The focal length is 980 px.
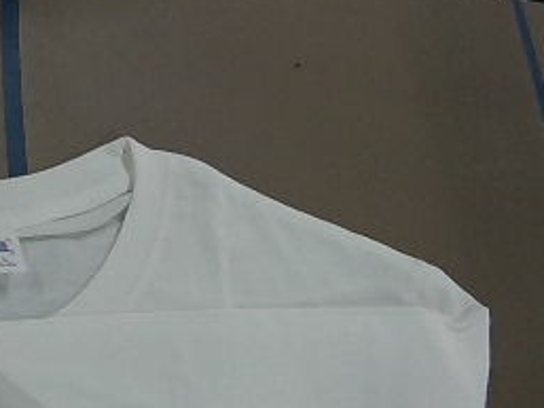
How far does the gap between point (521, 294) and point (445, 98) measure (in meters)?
0.14

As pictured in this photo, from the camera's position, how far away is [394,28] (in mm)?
664

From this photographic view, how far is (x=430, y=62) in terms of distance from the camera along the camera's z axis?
67.2cm

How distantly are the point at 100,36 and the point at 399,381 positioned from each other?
249mm

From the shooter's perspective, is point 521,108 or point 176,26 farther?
point 521,108

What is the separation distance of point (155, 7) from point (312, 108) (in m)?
0.11

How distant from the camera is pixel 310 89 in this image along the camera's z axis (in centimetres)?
60.1

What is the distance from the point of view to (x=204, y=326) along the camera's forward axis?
50.2 centimetres

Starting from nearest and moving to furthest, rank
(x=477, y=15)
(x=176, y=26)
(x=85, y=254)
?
(x=85, y=254) < (x=176, y=26) < (x=477, y=15)

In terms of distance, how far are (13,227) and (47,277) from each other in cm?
2.9

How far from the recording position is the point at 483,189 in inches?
25.82

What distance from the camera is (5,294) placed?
0.45m

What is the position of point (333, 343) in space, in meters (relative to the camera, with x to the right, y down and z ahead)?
(0.032, 0.075, 0.541)

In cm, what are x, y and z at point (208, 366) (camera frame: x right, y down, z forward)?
(-3.2, 8.1, 49.5)

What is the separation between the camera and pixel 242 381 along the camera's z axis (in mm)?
502

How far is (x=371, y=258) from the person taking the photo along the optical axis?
0.58 metres

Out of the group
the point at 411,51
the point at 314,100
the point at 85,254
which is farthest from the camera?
the point at 411,51

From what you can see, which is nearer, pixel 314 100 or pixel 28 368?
pixel 28 368

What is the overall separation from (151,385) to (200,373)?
0.03m

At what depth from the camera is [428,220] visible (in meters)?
0.62

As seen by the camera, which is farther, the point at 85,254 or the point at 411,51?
the point at 411,51

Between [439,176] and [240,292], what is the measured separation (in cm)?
18.0

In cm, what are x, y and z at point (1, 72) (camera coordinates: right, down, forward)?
(-13.7, -6.6, 48.6)
